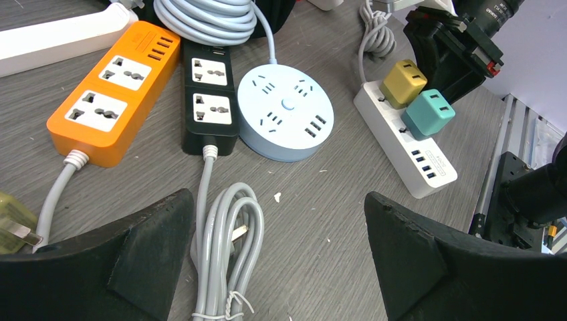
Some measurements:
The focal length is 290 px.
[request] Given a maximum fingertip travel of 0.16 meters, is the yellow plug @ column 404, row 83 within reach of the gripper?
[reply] no
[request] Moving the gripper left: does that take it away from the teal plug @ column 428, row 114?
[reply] yes
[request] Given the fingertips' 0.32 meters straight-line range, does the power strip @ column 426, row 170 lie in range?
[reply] yes
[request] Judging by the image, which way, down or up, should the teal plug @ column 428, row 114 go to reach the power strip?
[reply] down
